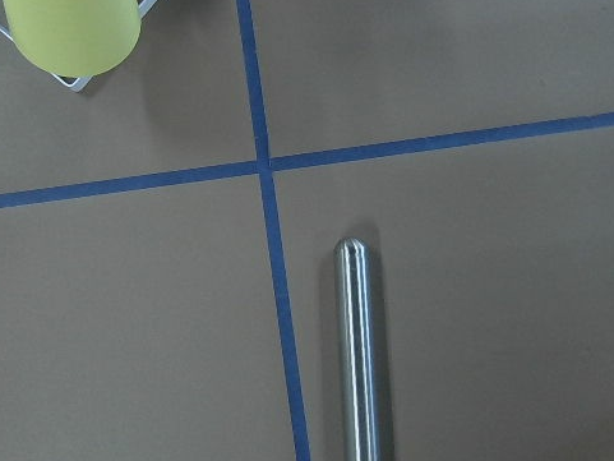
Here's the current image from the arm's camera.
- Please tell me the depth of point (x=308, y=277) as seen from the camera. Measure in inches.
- It's roughly 17 inches from the lens.
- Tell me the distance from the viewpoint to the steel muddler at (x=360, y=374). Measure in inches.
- Roughly 16 inches.
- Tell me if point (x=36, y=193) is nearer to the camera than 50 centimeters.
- Yes.
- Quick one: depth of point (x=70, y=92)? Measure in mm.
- I'd estimate 422 millimeters.
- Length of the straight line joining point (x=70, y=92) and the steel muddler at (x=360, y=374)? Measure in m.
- Roughly 0.29 meters in a straight line.
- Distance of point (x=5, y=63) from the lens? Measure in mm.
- 421 millimeters, roughly.
